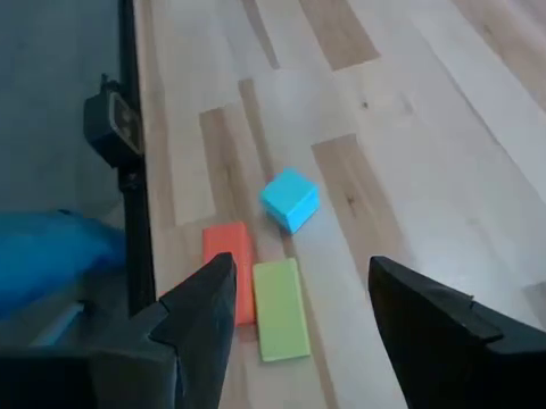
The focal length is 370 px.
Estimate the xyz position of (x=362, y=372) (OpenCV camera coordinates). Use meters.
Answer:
(0.053, 0.100, 0.218)

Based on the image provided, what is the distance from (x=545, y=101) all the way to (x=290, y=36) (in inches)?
9.26

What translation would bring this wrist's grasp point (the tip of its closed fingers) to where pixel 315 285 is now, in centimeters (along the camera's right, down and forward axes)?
(1.9, 3.6, 14.0)

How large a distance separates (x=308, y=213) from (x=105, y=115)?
178mm

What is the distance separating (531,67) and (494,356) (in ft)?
1.113

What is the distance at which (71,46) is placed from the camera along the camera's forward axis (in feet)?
6.683

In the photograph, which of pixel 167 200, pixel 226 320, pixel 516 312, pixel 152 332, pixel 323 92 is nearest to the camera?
pixel 152 332

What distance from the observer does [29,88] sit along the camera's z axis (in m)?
1.918

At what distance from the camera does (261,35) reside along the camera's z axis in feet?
1.280

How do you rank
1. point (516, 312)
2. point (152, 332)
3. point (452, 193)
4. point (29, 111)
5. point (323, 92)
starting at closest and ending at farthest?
point (152, 332) < point (516, 312) < point (452, 193) < point (323, 92) < point (29, 111)

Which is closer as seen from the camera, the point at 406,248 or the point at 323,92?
the point at 406,248

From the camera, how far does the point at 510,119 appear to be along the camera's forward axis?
285mm

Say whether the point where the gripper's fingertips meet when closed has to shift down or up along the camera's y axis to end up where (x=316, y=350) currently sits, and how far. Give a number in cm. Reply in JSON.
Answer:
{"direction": "down", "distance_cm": 7.2}

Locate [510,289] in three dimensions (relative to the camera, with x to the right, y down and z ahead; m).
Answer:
(0.146, 0.052, 0.226)

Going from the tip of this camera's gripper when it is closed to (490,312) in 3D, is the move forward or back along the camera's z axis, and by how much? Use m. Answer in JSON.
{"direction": "back", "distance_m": 0.040}

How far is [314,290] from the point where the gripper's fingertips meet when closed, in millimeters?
145

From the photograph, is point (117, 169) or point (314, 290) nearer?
point (314, 290)

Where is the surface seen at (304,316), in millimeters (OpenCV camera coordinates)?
(19, 70, 230)

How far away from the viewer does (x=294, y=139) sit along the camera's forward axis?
1.029 ft

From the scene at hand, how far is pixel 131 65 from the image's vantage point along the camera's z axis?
40.8 centimetres

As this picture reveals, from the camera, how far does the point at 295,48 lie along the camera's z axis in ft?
1.214

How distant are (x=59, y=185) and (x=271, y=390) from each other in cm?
159.4

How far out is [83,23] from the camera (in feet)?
7.000

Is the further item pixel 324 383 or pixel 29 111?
pixel 29 111

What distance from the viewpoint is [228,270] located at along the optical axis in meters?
0.093

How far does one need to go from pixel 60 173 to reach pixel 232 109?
58.92 inches

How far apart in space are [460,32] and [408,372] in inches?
13.97
